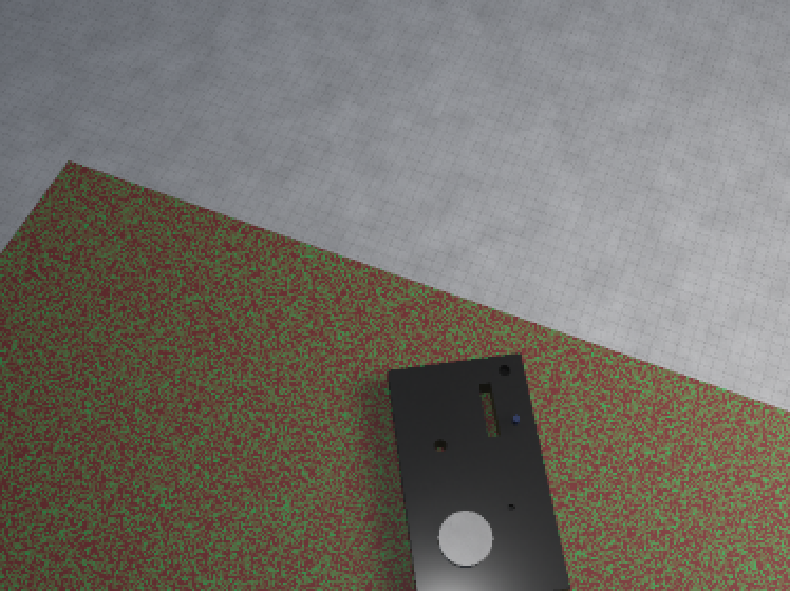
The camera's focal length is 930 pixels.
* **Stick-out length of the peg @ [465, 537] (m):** 0.008
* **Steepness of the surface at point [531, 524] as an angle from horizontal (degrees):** 0
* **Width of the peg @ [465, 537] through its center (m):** 0.043
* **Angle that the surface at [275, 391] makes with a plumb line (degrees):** 90
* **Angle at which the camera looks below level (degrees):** 62
